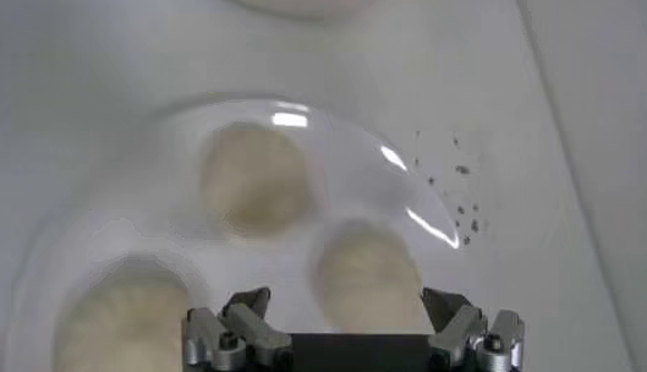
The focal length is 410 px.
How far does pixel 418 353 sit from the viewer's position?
0.153 metres

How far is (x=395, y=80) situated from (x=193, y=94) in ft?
0.607

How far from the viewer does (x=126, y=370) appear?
0.732 feet

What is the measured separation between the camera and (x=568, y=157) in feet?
1.412

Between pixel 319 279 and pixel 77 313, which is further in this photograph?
pixel 319 279

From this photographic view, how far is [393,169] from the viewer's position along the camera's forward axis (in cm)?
33.7

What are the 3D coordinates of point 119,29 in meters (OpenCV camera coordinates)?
(-0.158, -0.120, 0.320)

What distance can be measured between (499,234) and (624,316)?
6.19 inches

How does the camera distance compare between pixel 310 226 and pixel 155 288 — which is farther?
pixel 310 226

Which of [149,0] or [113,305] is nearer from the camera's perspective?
[113,305]

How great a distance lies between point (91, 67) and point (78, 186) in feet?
0.335

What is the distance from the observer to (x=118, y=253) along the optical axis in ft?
0.860

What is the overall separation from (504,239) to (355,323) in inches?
6.69

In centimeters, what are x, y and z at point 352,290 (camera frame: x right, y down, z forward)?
(2.3, 8.1, 31.1)

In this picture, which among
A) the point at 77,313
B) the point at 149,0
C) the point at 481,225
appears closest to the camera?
the point at 77,313

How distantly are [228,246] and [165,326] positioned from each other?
0.234 ft

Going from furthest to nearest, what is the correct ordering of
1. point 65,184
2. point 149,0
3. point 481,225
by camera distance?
point 481,225 > point 149,0 > point 65,184

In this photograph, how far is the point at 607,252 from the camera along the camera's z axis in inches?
15.91

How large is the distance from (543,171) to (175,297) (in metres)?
0.367

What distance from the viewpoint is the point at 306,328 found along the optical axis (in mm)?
292

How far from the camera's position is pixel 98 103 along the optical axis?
298 mm

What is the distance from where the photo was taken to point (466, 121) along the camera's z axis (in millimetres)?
401

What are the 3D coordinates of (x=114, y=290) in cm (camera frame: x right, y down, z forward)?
(-12.4, 6.2, 23.9)
